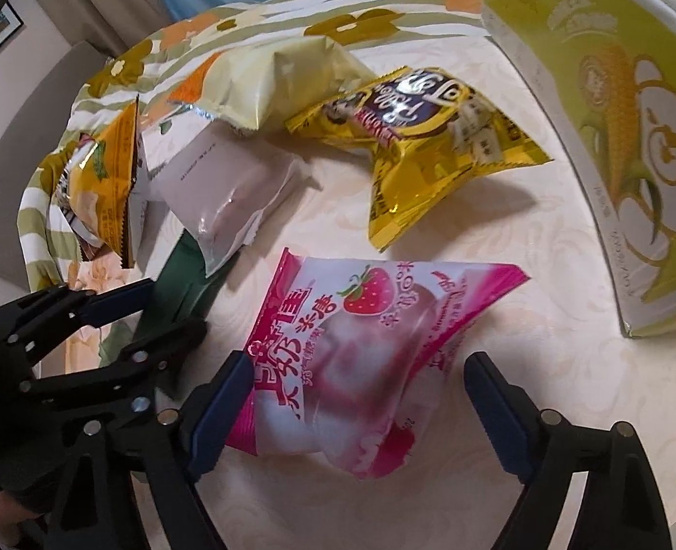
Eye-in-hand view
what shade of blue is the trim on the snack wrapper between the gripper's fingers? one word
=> pink
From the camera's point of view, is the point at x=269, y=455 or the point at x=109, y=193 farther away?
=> The point at x=109, y=193 is the farther one.
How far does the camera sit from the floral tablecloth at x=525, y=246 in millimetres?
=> It's 123 millimeters away.
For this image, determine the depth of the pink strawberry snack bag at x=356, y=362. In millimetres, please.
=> It's roughly 92 millimeters from the lens.
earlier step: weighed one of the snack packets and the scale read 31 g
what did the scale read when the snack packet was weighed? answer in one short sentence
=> the scale read 31 g.
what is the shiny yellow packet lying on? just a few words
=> on a pale tablecloth
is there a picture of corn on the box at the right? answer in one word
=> yes
